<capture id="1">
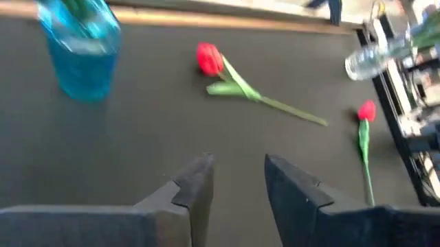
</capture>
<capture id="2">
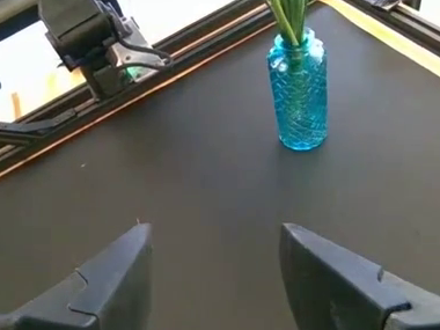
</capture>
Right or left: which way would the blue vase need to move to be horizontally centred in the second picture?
left
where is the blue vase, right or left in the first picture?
left
